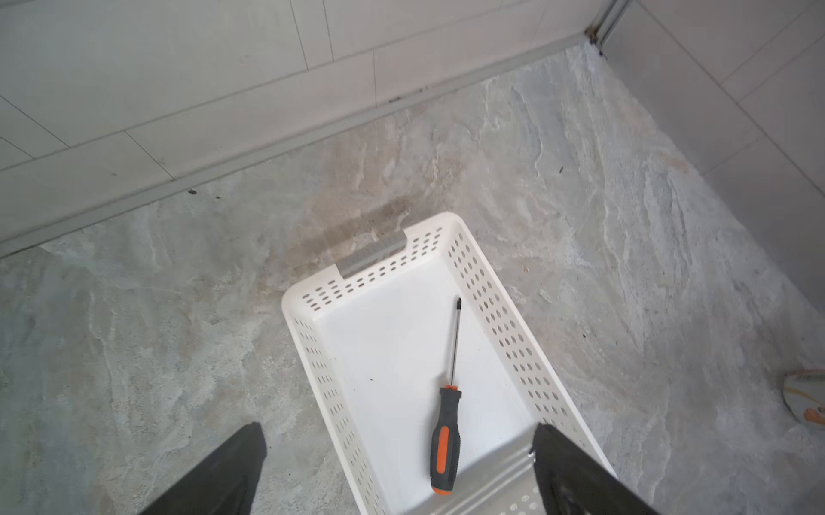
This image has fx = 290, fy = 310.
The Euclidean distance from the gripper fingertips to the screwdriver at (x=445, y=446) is 10.1 in.
